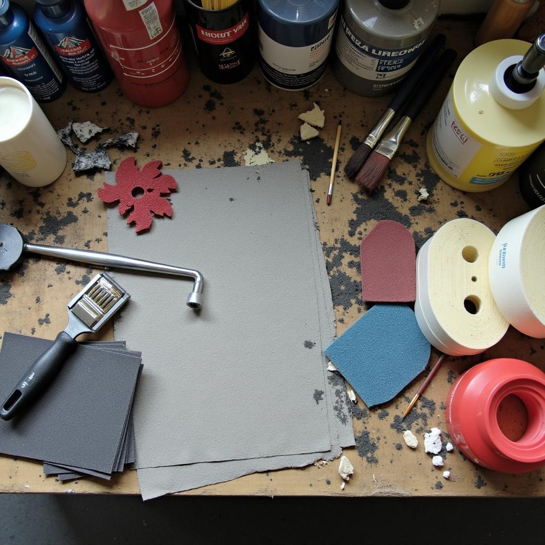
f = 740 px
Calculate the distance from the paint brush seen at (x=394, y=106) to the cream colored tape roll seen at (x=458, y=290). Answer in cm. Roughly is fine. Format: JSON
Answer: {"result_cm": 18}
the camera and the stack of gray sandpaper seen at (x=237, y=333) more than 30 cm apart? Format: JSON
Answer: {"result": true}
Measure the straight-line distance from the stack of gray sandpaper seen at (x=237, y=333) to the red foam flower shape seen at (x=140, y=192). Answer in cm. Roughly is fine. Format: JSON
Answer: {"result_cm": 15}
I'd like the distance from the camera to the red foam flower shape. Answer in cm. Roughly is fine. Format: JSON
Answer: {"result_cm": 65}
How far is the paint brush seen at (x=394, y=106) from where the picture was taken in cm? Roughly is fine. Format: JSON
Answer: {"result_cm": 65}
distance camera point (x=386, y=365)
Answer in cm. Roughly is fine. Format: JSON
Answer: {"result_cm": 61}
